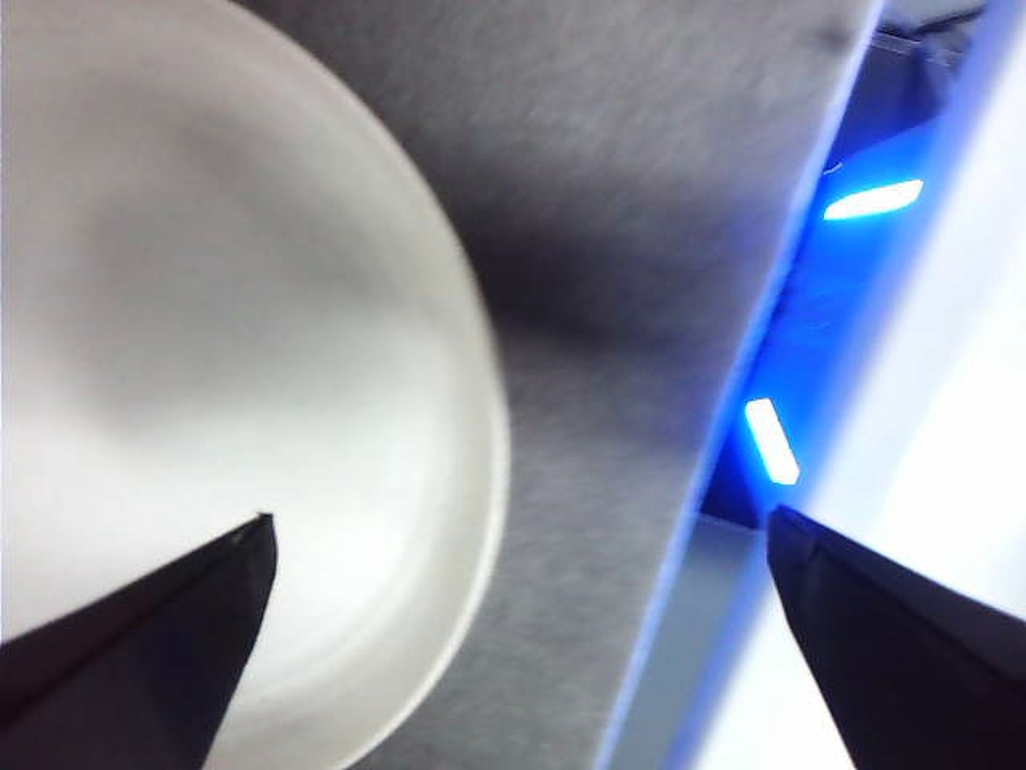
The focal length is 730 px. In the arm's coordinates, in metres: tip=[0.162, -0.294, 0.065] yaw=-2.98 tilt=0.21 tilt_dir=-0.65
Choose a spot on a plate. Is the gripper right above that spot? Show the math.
Plate: pixel (247, 329)
Spot straight below the gripper: (564, 459)
Gap right in the image ≈ -0.074 m
Gap up in the image ≈ 0.033 m
Image right, in the arm's axes = (cos(yaw), sin(yaw)) = (cos(-2.98), sin(-2.98)) = (-0.987, -0.161)
Image up, in the arm's axes = (-sin(yaw), cos(yaw)) = (0.161, -0.987)
Move = gap right * image right + gap up * image up = -0.074 * (-0.987, -0.161) + 0.033 * (0.161, -0.987) = (0.078, -0.021) m
Target = tip + move = (0.162, -0.294) + (0.078, -0.021) = (0.240, -0.315) m
Length of the move = sqrt(0.078^2 + (-0.021)^2) = 0.081 m
Lined up (within 0.02 m)? 0.081 >= 0.02, so no
